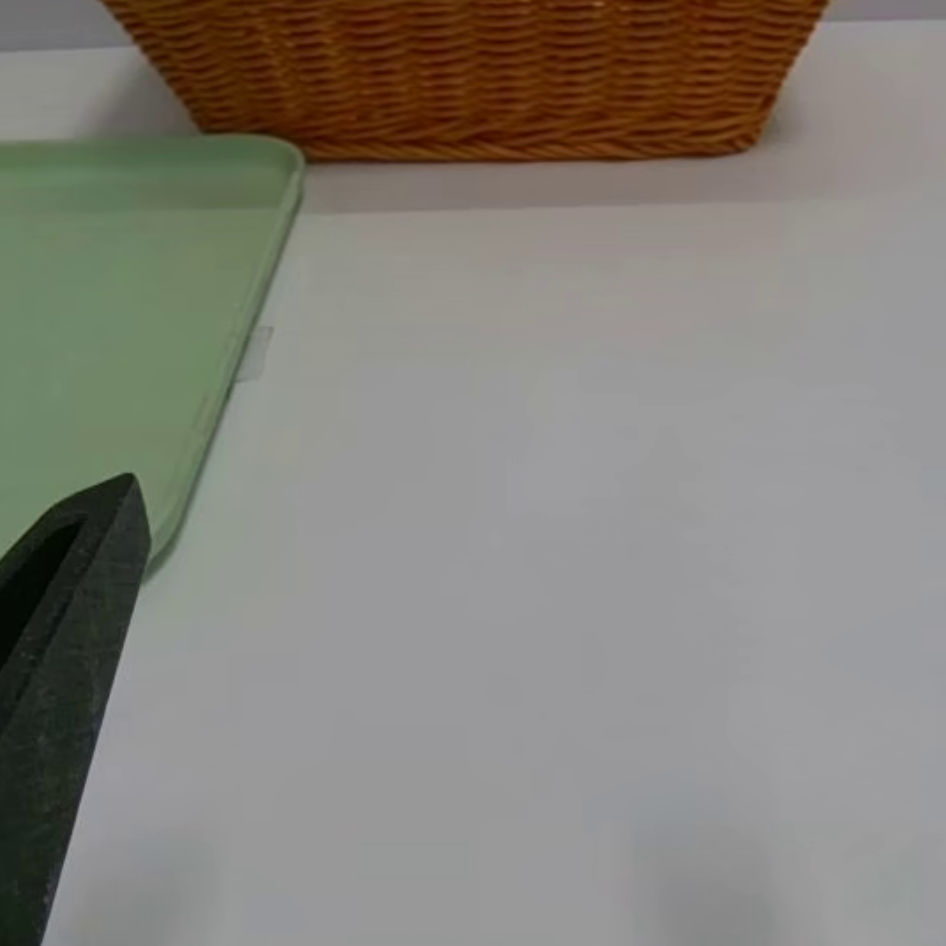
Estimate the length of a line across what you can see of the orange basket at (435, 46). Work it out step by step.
Actual size ≈ 24.5 cm
Opposite edges: (133, 38), (807, 38)
Size in the image = 807 − 133 = 674 px
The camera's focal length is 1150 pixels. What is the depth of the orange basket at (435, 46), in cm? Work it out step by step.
Depth = focal length × actual size / size in the image = 1150 × 24.5 / 674 = 41.8 cm
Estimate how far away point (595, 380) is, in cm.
33.7
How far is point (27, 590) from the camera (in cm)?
10.0
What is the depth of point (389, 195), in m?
0.441
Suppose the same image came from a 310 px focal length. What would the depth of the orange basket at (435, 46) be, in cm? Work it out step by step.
Depth = focal length × actual size / size in the image = 310 × 24.5 / 674 = 11.3 cm
